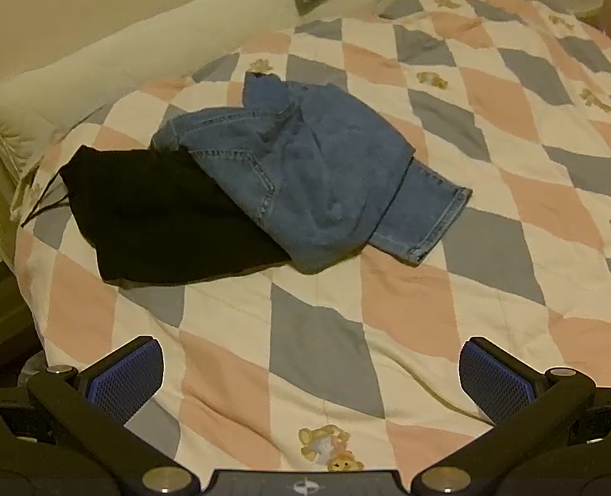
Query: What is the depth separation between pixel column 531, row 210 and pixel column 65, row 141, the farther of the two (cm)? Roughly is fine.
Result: 24
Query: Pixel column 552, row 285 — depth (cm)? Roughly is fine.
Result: 54
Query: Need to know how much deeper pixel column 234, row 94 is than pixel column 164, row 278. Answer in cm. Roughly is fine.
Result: 25
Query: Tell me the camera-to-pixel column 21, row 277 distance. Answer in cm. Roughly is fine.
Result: 76
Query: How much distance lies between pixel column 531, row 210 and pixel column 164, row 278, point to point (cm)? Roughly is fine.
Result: 52
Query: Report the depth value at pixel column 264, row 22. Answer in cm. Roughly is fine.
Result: 107
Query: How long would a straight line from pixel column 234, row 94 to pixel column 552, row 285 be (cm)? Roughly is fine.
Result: 65
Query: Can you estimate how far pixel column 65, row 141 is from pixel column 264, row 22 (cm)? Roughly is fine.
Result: 56
